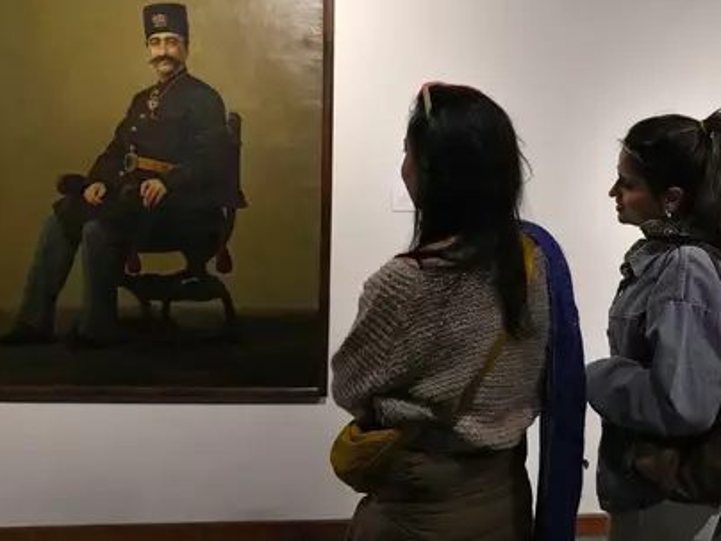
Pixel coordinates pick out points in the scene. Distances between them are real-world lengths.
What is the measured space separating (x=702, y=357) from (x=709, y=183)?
1.01 feet

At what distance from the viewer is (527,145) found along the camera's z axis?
2228 mm

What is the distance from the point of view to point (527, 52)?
2176 mm

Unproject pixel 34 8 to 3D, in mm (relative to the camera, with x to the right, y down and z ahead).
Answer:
(-914, -739, 2084)

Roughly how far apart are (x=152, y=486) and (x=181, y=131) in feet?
3.71

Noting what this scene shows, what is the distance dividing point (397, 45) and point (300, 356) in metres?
1.00

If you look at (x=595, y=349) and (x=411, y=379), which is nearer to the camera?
(x=411, y=379)

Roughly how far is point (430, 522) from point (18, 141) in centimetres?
167

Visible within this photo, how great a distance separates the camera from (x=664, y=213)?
129cm

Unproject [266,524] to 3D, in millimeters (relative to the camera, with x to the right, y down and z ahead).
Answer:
(-305, 830, 2404)

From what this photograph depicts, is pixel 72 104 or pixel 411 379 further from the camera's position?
pixel 72 104

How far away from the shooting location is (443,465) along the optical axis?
3.75 ft

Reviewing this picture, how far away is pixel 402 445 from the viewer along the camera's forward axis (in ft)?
3.74

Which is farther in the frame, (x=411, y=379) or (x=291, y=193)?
(x=291, y=193)

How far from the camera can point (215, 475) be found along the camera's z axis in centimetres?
237

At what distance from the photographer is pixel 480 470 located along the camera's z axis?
46.3 inches

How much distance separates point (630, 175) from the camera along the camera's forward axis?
4.30 ft

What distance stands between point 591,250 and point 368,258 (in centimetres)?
72

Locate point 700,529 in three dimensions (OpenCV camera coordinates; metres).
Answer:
(0.64, 0.49, 1.35)

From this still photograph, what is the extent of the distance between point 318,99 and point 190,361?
0.90 m

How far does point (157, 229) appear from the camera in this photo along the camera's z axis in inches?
86.5
